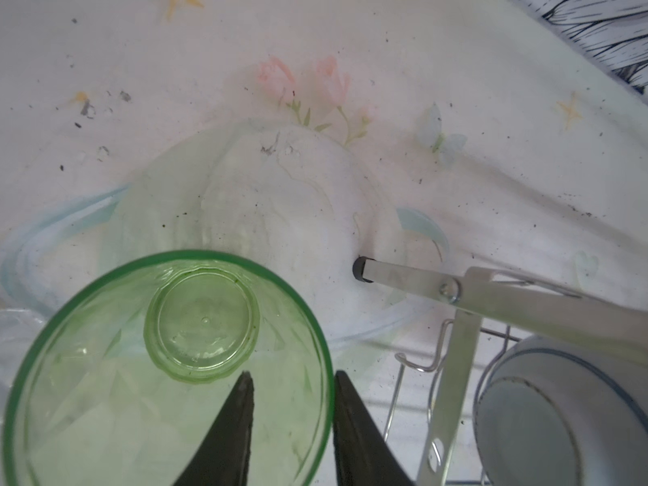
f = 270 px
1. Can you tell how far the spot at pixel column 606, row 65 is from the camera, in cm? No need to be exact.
31 centimeters
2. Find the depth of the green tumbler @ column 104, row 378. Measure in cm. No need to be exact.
14 centimeters
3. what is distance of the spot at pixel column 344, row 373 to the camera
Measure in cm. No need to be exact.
9 centimeters
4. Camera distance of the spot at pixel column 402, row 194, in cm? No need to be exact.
21 centimeters
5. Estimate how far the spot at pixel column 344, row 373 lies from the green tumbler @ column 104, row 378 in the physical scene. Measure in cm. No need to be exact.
13 centimeters
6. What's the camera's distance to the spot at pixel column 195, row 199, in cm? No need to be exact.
15 centimeters
